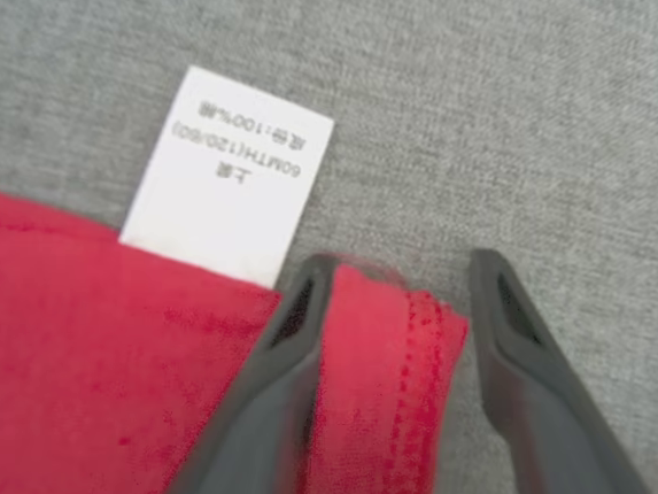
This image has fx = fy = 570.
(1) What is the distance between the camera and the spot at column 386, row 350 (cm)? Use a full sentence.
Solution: The camera is separated from the spot at column 386, row 350 by 9.3 cm.
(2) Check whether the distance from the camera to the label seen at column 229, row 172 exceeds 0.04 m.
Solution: Yes
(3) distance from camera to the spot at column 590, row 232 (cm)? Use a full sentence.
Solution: Along the camera's viewing axis, the spot at column 590, row 232 is 10.3 cm out.
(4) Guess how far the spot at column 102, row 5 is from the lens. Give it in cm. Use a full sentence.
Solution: Relative to the camera, the spot at column 102, row 5 sits at a depth of 9.9 cm.
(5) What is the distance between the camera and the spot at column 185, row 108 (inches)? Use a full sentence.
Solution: From where the picture was taken, the spot at column 185, row 108 is about 3.8 in away.
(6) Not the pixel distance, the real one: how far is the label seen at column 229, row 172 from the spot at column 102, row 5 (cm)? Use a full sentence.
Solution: The label seen at column 229, row 172 and the spot at column 102, row 5 sit about 3.7 cm from each other.
